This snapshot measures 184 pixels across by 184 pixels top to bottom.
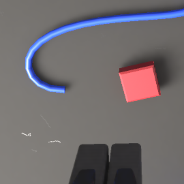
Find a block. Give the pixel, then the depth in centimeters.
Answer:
(140, 81), 30.8 centimeters

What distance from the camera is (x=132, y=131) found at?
340 mm

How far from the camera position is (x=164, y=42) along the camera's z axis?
30.7 centimetres

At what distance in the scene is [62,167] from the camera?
0.361 meters

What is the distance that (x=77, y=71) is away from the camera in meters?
0.324

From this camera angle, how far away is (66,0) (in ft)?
0.993

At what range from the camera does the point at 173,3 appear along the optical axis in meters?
0.295

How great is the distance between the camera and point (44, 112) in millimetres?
341
